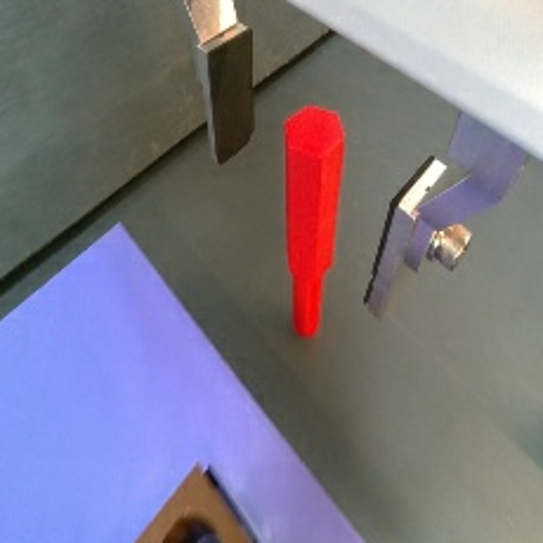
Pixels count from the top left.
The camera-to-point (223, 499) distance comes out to 119 mm.
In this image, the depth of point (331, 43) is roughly 349 mm.
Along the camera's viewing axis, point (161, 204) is 261 mm out.
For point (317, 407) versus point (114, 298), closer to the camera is point (114, 298).
